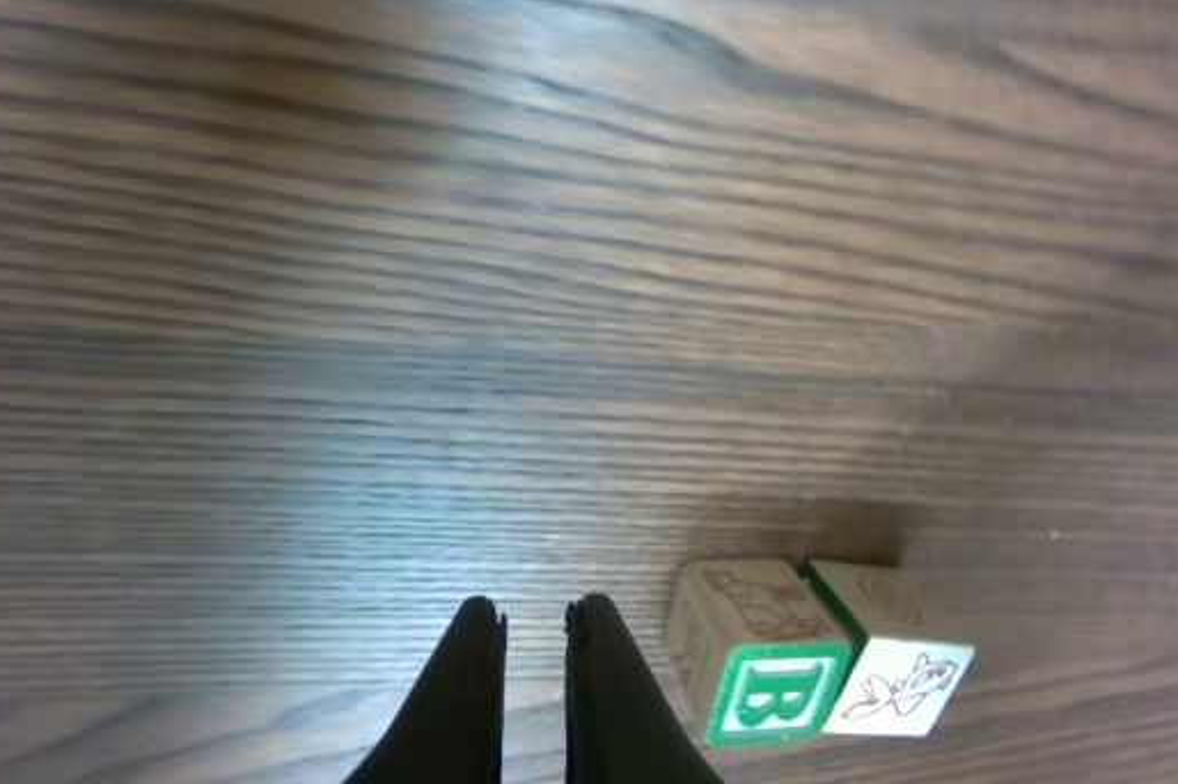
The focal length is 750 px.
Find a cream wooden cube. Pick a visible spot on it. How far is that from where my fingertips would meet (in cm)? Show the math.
Where the fingertips would meet: at (518, 636), depth ≈ 9.5 cm
Cream wooden cube: at (913, 661), depth ≈ 16.9 cm
Forward = object depth − fingertip depth = 16.9 − 9.5 = 7.4 cm
Right of the fingertips ≈ 8.9 cm
Down from the fingertips ≈ 3.2 cm
Total distance = √(forward² + right² + down²) = √(7.4² + 8.9² + 3.2²) = 12.0 cm
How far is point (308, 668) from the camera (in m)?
0.18
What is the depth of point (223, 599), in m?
0.17
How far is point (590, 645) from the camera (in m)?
0.08
